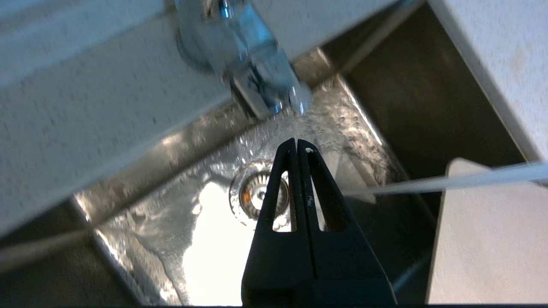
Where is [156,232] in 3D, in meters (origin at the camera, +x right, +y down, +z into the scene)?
(-0.167, 0.104, 0.385)

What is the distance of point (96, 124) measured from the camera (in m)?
0.20

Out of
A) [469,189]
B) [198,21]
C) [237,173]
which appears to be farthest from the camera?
[237,173]

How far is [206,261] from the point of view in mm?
394

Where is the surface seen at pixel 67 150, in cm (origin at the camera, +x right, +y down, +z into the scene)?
(-14.9, -0.5, 19.5)

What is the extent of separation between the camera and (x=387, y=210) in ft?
1.59

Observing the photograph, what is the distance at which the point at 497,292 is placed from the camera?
28.0 centimetres

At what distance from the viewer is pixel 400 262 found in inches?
18.65

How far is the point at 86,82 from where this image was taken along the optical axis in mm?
201

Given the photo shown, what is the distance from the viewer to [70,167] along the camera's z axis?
0.19 metres

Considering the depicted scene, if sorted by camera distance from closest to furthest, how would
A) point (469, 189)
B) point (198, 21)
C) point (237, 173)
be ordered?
point (198, 21) < point (469, 189) < point (237, 173)

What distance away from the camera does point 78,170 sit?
0.638ft

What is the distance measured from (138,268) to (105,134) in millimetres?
250

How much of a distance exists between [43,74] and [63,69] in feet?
0.04

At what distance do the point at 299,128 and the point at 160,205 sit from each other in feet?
0.80

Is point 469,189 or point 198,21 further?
point 469,189

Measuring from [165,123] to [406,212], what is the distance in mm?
443

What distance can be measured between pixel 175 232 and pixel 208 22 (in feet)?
1.02

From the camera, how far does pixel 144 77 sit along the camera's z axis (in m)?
0.21

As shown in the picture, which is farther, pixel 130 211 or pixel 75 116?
pixel 130 211

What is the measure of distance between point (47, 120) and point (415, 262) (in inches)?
21.25

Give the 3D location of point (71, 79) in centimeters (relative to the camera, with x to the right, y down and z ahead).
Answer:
(-14.9, -5.7, 19.8)

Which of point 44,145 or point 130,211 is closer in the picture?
point 44,145
